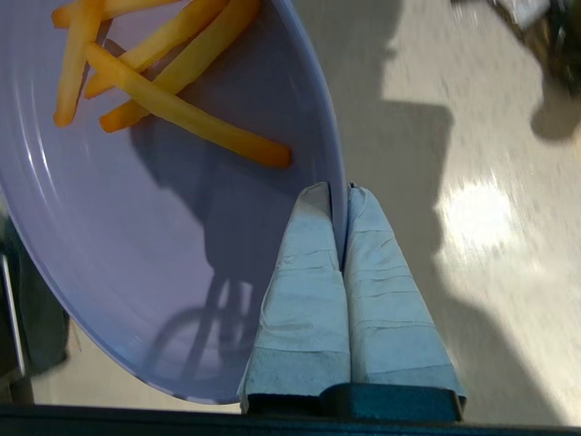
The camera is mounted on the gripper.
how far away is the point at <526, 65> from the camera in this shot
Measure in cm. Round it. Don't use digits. twenty-one centimetres
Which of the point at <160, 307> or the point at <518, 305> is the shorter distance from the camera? the point at <160, 307>
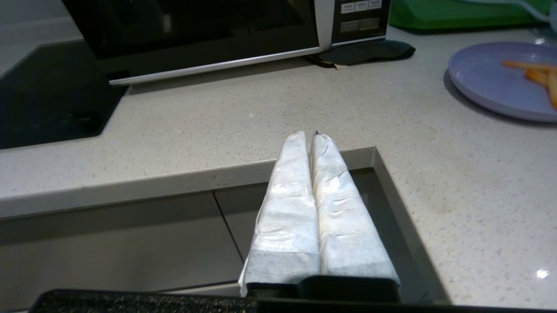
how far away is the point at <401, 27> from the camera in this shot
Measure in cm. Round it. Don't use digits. fifty-eight centimetres
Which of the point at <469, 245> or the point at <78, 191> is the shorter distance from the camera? the point at <469, 245>
